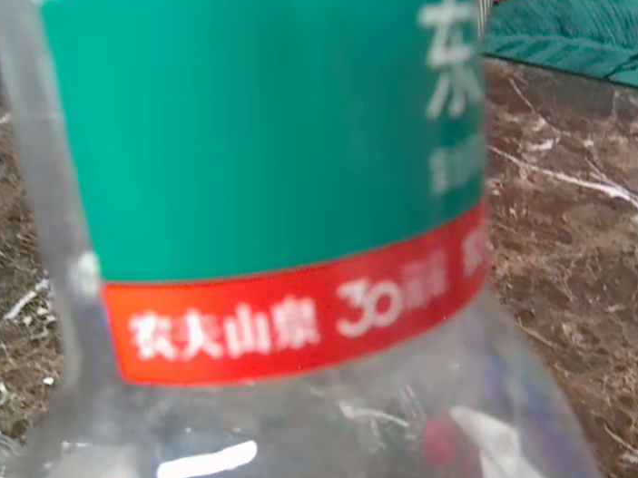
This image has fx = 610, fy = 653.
**Question:** Would you say pixel (633, 451) or pixel (577, 189) is farther from the camera?
A) pixel (633, 451)
B) pixel (577, 189)
**Answer:** B

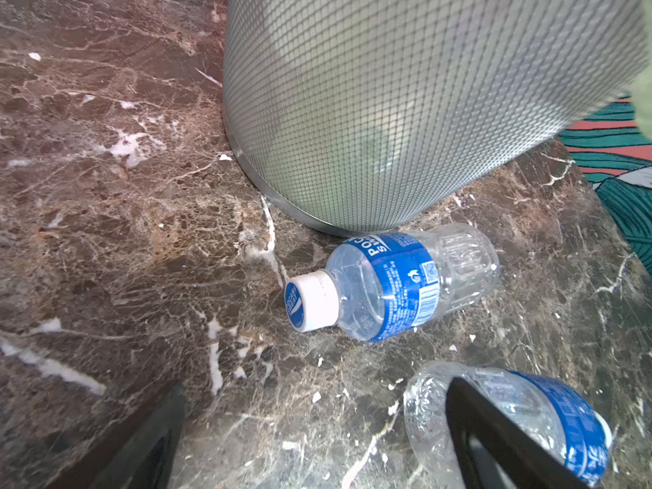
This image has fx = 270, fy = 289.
**Question:** Would you say pixel (438, 367) or pixel (262, 318) is farther from the camera?
A) pixel (262, 318)
B) pixel (438, 367)
**Answer:** B

